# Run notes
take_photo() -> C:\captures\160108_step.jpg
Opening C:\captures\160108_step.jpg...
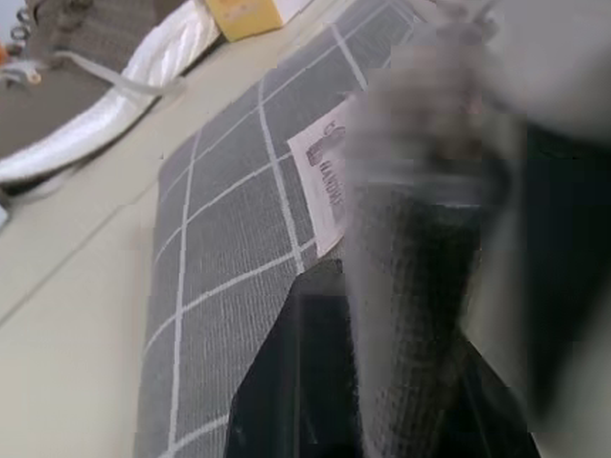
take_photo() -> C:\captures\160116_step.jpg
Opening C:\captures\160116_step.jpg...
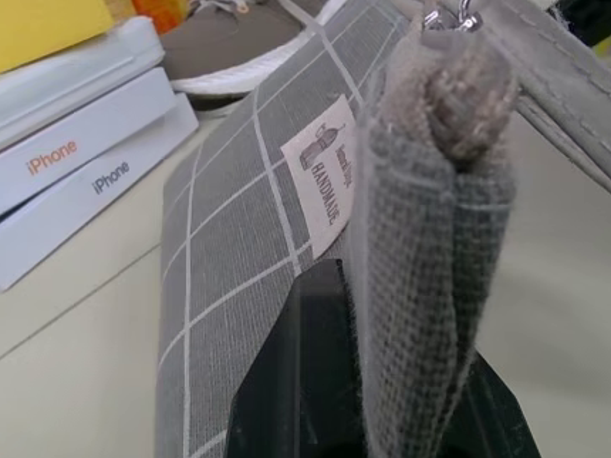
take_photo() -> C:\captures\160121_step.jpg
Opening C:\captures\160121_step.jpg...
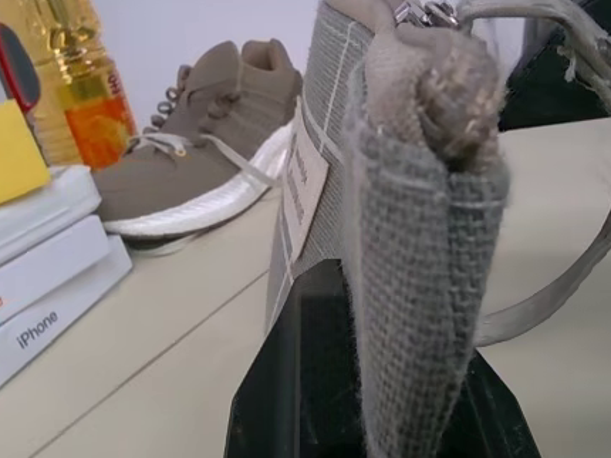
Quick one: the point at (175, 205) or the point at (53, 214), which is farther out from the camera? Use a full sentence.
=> Between the point at (53, 214) and the point at (175, 205), the more distant from the lens is the point at (175, 205).
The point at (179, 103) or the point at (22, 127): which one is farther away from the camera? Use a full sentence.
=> Given the point at (179, 103) and the point at (22, 127), the farther one from the lens is the point at (179, 103).
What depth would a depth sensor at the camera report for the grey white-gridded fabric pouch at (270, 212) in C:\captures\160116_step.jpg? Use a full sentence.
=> The z-distance from the camera to the grey white-gridded fabric pouch at (270, 212) in C:\captures\160116_step.jpg is 14.7 centimeters.
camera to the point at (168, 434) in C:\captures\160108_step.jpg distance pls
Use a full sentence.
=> The z-distance from the camera to the point at (168, 434) in C:\captures\160108_step.jpg is 11.9 centimeters.
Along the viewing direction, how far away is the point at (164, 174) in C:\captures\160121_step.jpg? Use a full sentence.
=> Relative to the camera, the point at (164, 174) in C:\captures\160121_step.jpg sits at a depth of 40.5 centimeters.
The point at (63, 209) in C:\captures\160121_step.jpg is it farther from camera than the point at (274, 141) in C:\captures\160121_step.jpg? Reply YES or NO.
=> NO
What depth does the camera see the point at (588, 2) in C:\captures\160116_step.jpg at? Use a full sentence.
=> From where the picture was taken, the point at (588, 2) in C:\captures\160116_step.jpg is about 26.1 centimeters away.
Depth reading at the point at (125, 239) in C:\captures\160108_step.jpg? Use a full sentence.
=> The point at (125, 239) in C:\captures\160108_step.jpg appears at a camera distance of 24.7 centimeters.
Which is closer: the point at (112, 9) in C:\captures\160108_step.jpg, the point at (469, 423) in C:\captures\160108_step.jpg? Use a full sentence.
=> Of the point at (112, 9) in C:\captures\160108_step.jpg and the point at (469, 423) in C:\captures\160108_step.jpg, the one in front from the camera's view is the point at (469, 423) in C:\captures\160108_step.jpg.
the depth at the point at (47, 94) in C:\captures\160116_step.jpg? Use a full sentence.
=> The z-distance from the camera to the point at (47, 94) in C:\captures\160116_step.jpg is 28.4 centimeters.
